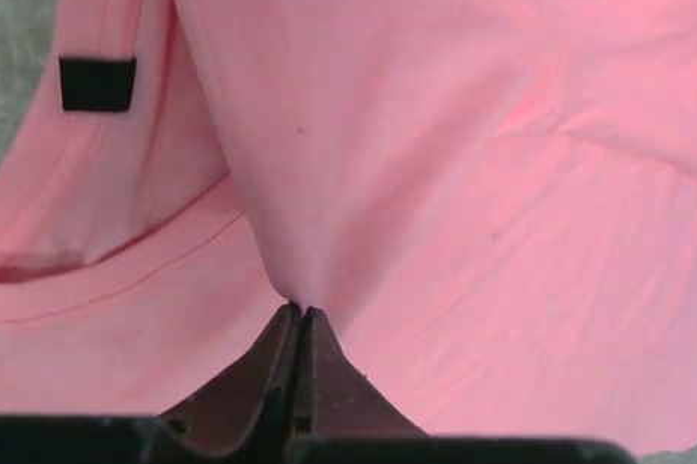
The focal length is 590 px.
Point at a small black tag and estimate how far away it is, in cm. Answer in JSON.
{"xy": [97, 86], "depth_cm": 17.5}
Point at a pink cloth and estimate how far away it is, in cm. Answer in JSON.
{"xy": [499, 125], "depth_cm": 25.0}
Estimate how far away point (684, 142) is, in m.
0.325
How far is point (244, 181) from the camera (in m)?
0.198
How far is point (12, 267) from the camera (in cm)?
19.4
